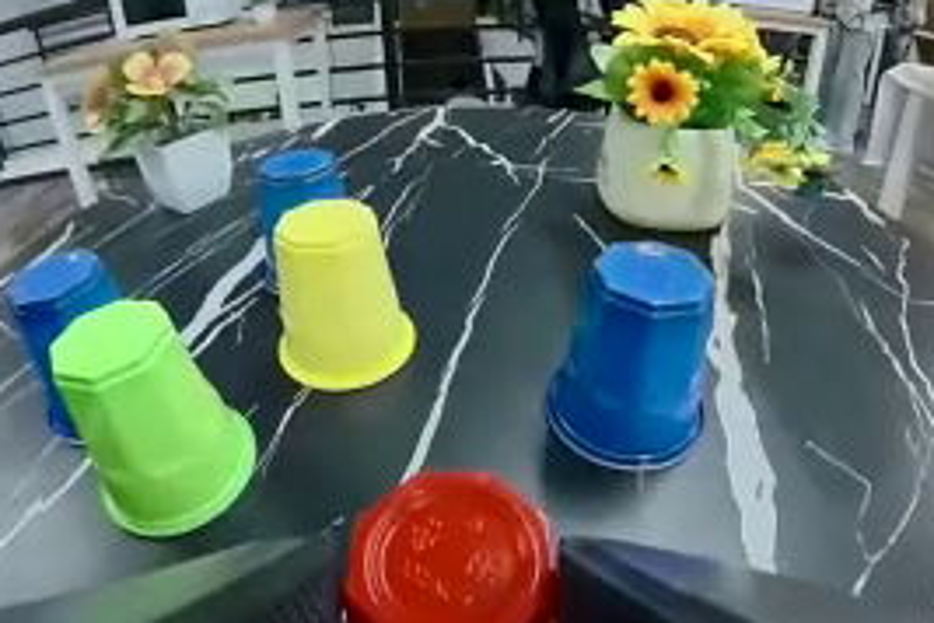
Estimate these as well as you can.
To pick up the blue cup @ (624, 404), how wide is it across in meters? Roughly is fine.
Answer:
0.05 metres.
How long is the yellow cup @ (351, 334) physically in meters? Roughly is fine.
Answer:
0.09 metres.
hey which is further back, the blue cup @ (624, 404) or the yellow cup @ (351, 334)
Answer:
The yellow cup.
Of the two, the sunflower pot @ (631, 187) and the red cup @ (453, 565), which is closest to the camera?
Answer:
The red cup.
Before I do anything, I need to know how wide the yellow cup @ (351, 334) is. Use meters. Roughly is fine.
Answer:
0.05 metres.
